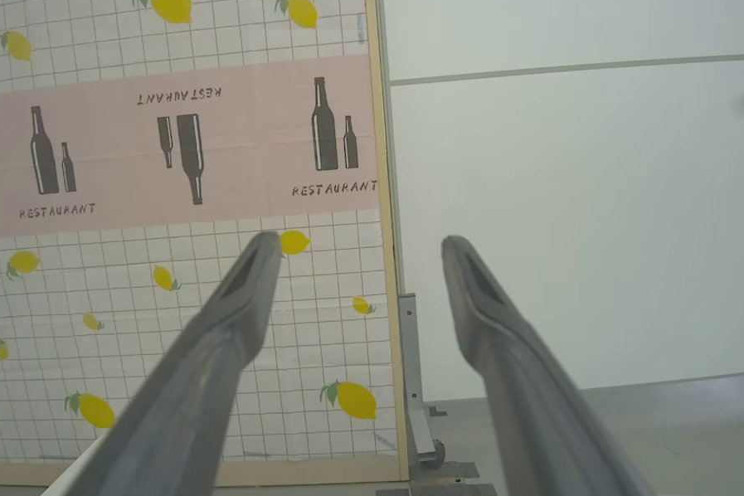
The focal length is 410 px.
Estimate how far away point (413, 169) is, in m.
0.934
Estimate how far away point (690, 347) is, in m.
0.953
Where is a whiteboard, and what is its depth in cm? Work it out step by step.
Pixel: (641, 187)
Edge pixels: (621, 68), (646, 381)
Apparent span = √((646 − 621)² + (381 − 68)²) = 314 px
True span ≈ 73.9 cm
Distance from the camera = focal length × true span / apparent span = 410 × 73.9 / 314 = 96.5 cm
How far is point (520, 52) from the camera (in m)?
0.896
